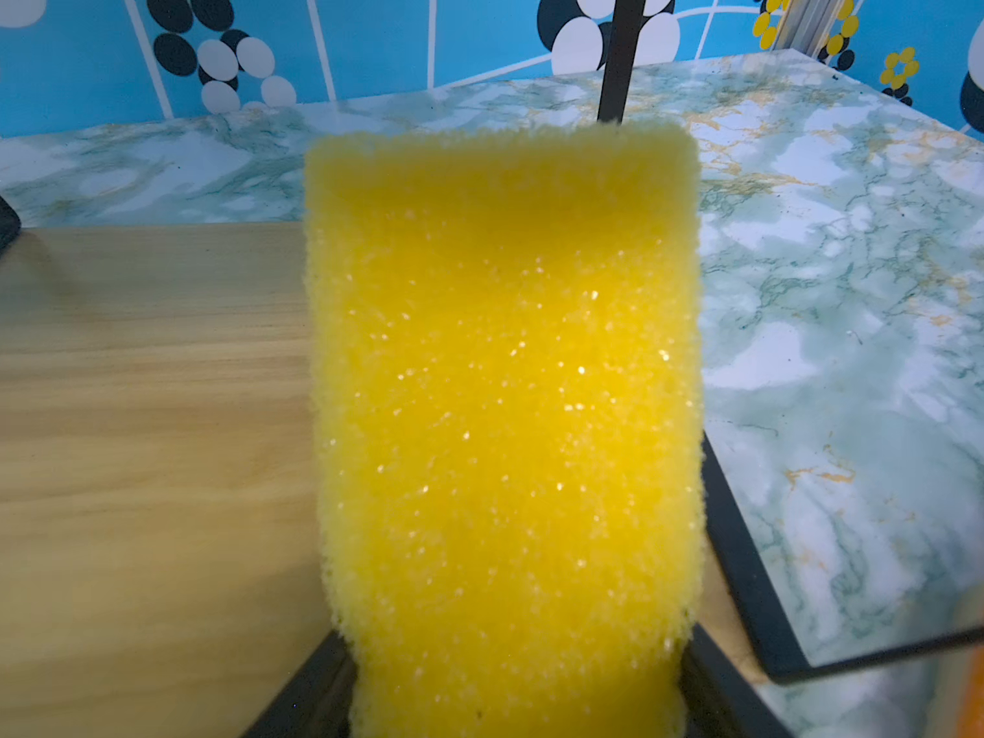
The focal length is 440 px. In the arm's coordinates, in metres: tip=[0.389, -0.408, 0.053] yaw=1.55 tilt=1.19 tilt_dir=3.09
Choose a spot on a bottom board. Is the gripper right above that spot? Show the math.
Bottom board: pixel (100, 438)
Spot straight below the gripper: (512, 614)
Error right in the image ≈ -0.134 m
Error up in the image ≈ 0.055 m
Image right, in the arm's axes = (cos(yaw), sin(yaw)) = (cos(1.55), sin(1.55)) = (0.021, 1.000)
Image up, in the arm's axes = (-sin(yaw), cos(yaw)) = (-1.000, 0.021)
Move = error right × image right + error up × image up = -0.134 × (0.021, 1.000) + 0.055 × (-1.000, 0.021) = (-0.058, -0.133) m
Goal = tip + move = (0.389, -0.408) + (-0.058, -0.133) = (0.331, -0.541) m
Length of the move = √((-0.058)² + (-0.133)²) = 0.145 m
Lined up (within 0.02 m)? 0.145 ≥ 0.02, so no
